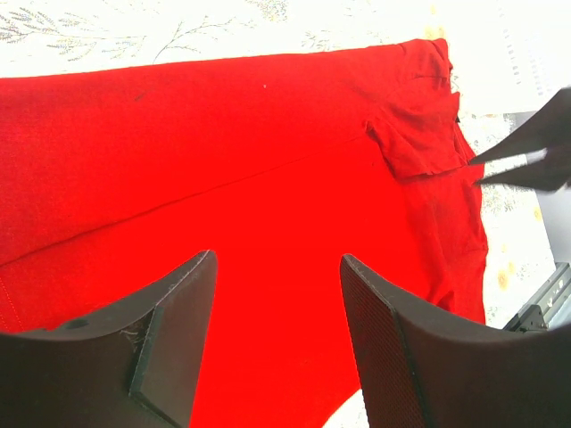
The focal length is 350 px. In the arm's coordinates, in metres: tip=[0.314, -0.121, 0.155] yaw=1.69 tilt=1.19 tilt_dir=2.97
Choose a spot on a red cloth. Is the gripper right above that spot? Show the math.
Red cloth: at (284, 164)
Where the gripper would land: (170, 273)
Offset right in the picture ≈ 0.099 m
Offset up in the picture ≈ 0.107 m
Picture right, in the arm's axes = (cos(yaw), sin(yaw)) = (cos(1.69), sin(1.69)) = (-0.119, 0.993)
Picture up, in the arm's axes = (-sin(yaw), cos(yaw)) = (-0.993, -0.119)
Move = offset right * picture right + offset up * picture up = 0.099 * (-0.119, 0.993) + 0.107 * (-0.993, -0.119) = (-0.118, 0.086) m
New position = tip + move = (0.314, -0.121) + (-0.118, 0.086) = (0.196, -0.035) m
Distance to move = sqrt((-0.118)^2 + 0.086^2) = 0.146 m
Lined up (within 0.02 m)? 0.146 >= 0.02, so no
